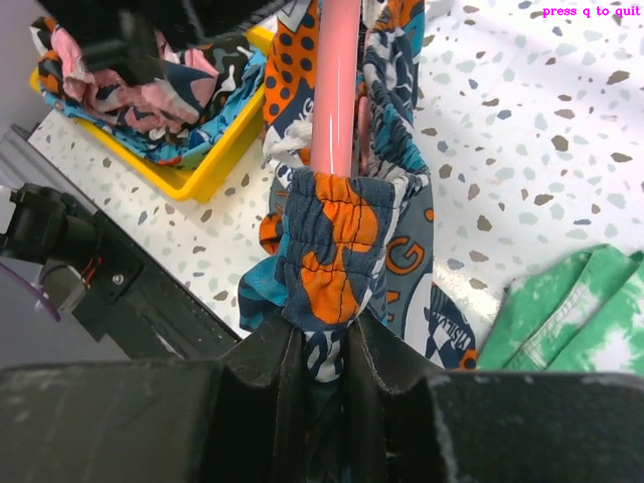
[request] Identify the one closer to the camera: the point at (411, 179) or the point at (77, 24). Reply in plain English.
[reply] I'd say the point at (77, 24).
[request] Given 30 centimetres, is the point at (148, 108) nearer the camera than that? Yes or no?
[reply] No.
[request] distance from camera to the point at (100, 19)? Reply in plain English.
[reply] Approximately 8.8 centimetres.
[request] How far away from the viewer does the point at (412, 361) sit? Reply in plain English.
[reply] Close to 8.0 centimetres.
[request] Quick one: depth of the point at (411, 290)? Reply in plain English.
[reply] 17.3 centimetres from the camera.
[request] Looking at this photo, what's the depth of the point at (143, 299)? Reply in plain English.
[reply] It's about 52.2 centimetres away.
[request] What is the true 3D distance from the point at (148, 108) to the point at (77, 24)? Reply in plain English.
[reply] Around 47.0 centimetres, point to point.
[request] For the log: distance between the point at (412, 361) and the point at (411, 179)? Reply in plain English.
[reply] I get 6.7 centimetres.
